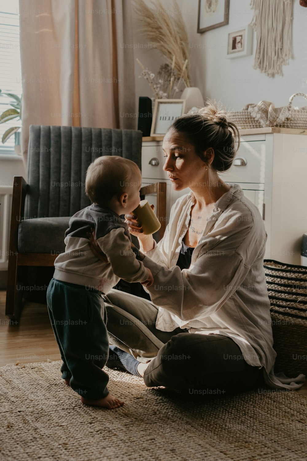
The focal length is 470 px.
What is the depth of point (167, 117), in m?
2.957
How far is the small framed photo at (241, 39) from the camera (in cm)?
274.0
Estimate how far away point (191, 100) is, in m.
2.992
